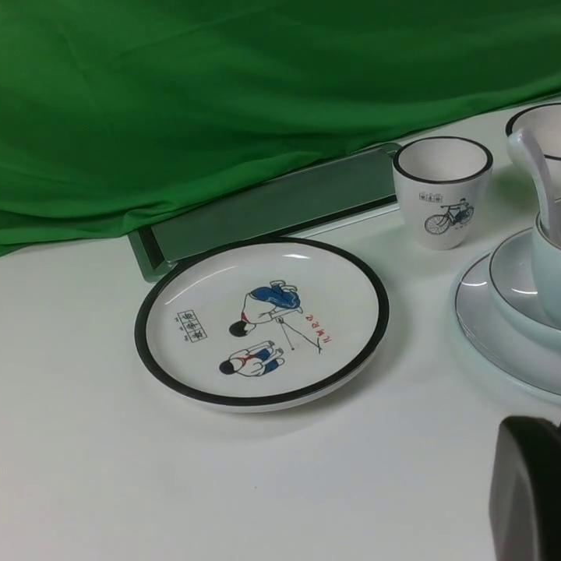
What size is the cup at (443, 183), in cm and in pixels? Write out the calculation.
Real size ≈ 9.3 cm
Opposite edges: (443, 136), (443, 249)
Apparent size = 249 - 136 = 113 px
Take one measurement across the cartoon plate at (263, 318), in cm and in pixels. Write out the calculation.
Real size ≈ 18.4 cm
Opposite edges: (136, 343), (388, 308)
Apparent size = sqrt((388 - 136)^2 + (343 - 308)^2) = 254 px
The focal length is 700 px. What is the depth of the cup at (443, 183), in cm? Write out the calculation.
Distance from the camera = focal length * real size / apparent size = 700 * 9.3 / 113 = 57.6 cm
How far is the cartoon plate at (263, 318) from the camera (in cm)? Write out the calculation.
Distance from the camera = focal length * real size / apparent size = 700 * 18.4 / 254 = 50.7 cm
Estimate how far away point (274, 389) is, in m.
0.482
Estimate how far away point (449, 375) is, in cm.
48.5
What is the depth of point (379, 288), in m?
0.528
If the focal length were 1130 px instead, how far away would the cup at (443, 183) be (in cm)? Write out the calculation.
Distance from the camera = focal length * real size / apparent size = 1130 * 9.3 / 113 = 93.0 cm
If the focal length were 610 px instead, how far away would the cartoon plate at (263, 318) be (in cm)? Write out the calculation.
Distance from the camera = focal length * real size / apparent size = 610 * 18.4 / 254 = 44.2 cm
